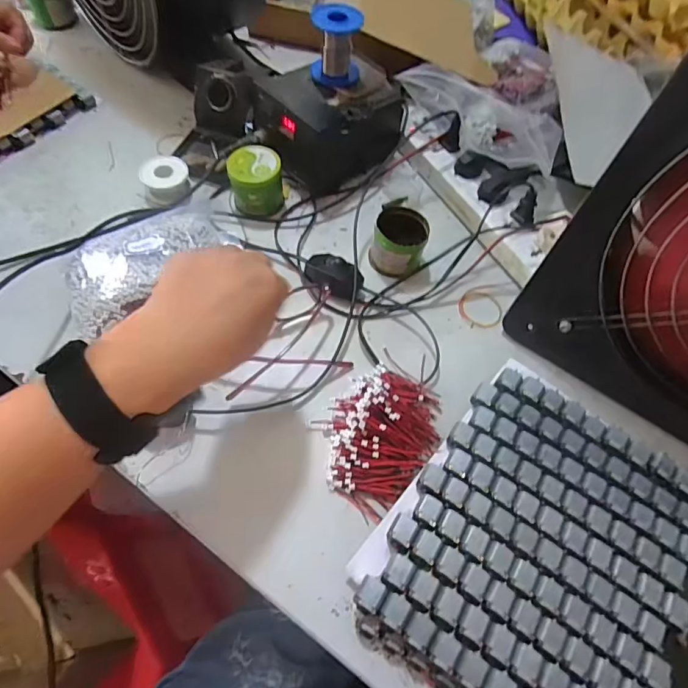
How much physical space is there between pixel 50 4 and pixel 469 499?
84.8 centimetres

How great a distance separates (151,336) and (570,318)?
0.349m

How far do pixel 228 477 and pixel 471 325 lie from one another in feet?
0.914

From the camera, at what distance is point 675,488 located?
0.369 meters

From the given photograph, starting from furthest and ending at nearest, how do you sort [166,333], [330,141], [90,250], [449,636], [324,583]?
[330,141] → [90,250] → [324,583] → [449,636] → [166,333]

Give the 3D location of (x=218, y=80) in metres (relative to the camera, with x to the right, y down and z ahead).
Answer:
(-0.145, -0.304, 0.522)

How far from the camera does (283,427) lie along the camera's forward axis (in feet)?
1.333

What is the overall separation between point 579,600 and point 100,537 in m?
0.599

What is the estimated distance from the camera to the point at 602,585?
12.91 inches

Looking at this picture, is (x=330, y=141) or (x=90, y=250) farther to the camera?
(x=330, y=141)

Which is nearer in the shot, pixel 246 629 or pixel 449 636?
pixel 449 636

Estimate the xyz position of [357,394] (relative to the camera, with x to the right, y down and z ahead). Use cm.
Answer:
(1.2, 4.4, 39.8)

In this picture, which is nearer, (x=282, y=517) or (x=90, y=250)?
(x=282, y=517)

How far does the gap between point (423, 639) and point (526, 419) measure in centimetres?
18.9

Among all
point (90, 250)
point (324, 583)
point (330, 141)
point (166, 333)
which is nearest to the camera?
point (166, 333)

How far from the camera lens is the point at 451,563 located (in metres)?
0.329

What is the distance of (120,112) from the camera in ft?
1.944

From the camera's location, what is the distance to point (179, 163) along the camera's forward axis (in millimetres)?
521

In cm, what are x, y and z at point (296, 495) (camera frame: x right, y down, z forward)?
(-4.0, 12.7, 38.1)

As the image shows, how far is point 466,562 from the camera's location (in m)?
0.330

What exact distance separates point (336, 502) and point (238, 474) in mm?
86

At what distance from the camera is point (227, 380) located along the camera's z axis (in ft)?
1.381

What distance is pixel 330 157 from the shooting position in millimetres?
506
